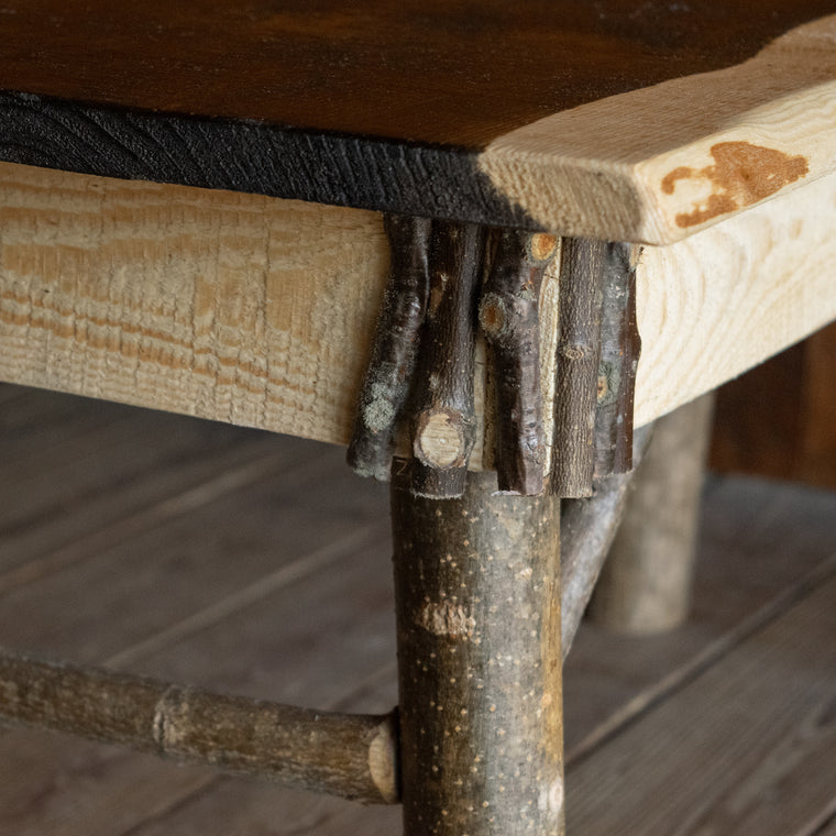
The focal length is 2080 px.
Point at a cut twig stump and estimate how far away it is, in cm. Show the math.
Pixel: (447, 364)
Endpoints: (436, 496), (458, 223)
Span in pixels = √((458 − 436)² + (496 − 223)²) = 274 px
Physical span ≈ 9.7 cm
Distance = focal length × physical span ÷ span in pixels = 2080 × 9.7 ÷ 274 = 73.6 cm
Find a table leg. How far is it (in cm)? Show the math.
Pixel: (477, 659)
Endpoints: (471, 474), (484, 834)
Span in pixels = √((484 − 471)² + (834 − 474)²) = 360 px
Physical span ≈ 14.6 cm
Distance = focal length × physical span ÷ span in pixels = 2080 × 14.6 ÷ 360 = 84.4 cm
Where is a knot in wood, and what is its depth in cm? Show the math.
Pixel: (440, 439)
Endpoints: (436, 409), (444, 469)
Span in pixels = √((444 − 436)² + (469 − 409)²) = 61 px
Physical span ≈ 2.1 cm
Distance = focal length × physical span ÷ span in pixels = 2080 × 2.1 ÷ 61 = 71.6 cm
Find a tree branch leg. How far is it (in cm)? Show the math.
Pixel: (659, 529)
Endpoints: (630, 630), (696, 399)
Span in pixels = √((696 − 630)² + (630 − 399)²) = 240 px
Physical span ≈ 16.9 cm
Distance = focal length × physical span ÷ span in pixels = 2080 × 16.9 ÷ 240 = 146.5 cm
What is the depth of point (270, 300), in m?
0.78
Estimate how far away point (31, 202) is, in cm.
82.0
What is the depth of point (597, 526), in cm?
94.7
